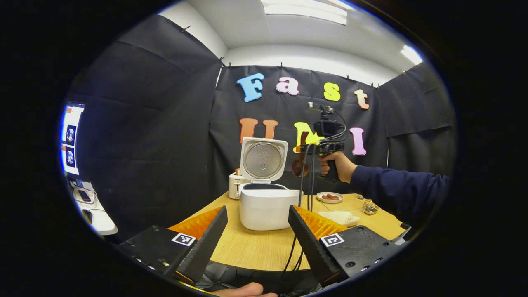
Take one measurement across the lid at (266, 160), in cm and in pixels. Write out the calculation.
Real size ≈ 23.1 cm
Opposite edges: (240, 158), (285, 162)
Size in pixels = √((285 − 240)² + (162 − 158)²) = 45 px
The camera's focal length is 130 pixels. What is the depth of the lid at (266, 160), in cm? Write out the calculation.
Depth = focal length × real size / size in pixels = 130 × 23.1 / 45 = 66.7 cm
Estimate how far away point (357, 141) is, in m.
1.023
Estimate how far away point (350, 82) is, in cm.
107.2
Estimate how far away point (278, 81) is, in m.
1.104
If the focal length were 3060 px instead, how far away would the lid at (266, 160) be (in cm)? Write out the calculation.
Depth = focal length × real size / size in pixels = 3060 × 23.1 / 45 = 1570.8 cm
